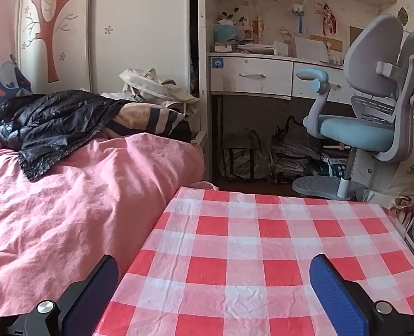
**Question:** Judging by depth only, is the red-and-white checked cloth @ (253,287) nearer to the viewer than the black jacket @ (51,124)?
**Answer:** yep

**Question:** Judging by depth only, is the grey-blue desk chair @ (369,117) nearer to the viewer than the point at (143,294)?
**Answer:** nope

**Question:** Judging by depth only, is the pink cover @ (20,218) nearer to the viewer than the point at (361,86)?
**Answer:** yep

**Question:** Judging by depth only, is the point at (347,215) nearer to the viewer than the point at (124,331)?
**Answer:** nope

